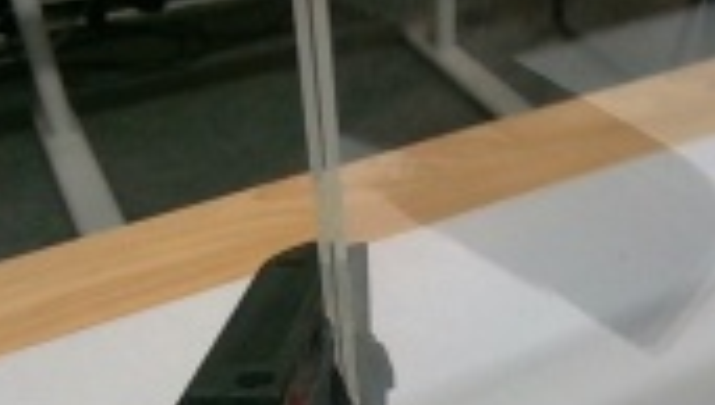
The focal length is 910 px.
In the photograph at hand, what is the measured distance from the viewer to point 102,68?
1.937 metres

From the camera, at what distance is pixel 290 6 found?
2174 mm

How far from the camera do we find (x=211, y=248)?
1.217ft

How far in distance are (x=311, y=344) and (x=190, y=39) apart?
200.7cm

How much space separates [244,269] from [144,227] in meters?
0.053

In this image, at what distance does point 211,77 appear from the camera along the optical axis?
1902mm

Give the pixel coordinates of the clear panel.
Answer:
(566, 181)

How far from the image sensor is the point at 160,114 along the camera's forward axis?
1.773 metres

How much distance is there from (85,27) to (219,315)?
1839 mm

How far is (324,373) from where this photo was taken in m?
0.087

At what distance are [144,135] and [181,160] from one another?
120 mm

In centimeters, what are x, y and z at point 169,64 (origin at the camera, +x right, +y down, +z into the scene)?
(-37.6, -27.7, 195.3)

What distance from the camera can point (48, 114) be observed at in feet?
5.316

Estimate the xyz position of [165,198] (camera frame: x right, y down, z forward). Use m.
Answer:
(-0.308, -0.003, 1.539)

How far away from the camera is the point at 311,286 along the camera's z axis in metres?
0.096
